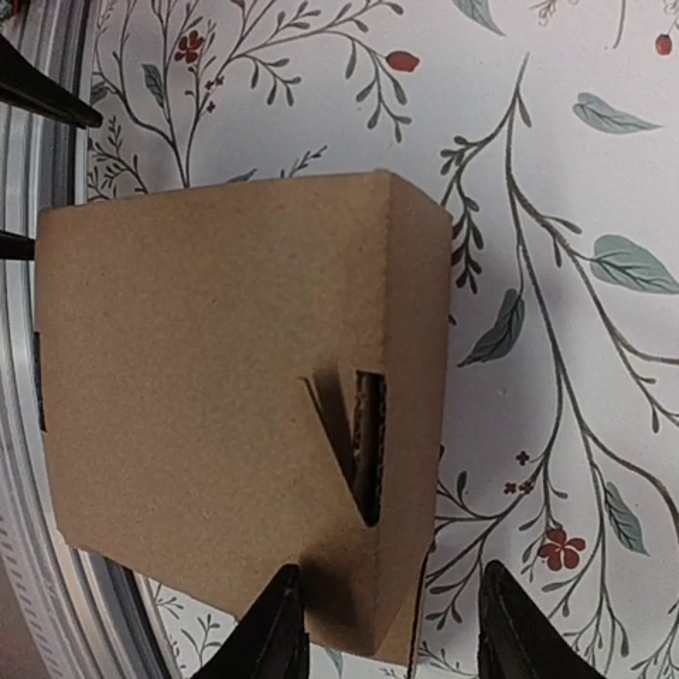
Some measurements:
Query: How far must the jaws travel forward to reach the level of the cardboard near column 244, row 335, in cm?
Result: 2.0cm
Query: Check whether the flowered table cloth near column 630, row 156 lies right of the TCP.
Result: Yes
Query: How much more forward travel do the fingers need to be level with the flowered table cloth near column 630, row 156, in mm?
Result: 69mm
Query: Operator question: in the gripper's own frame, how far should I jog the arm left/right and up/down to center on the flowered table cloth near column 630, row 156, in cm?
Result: Right by 7.0cm, then up by 8.4cm
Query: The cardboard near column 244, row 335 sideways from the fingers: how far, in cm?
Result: Left by 2.9cm
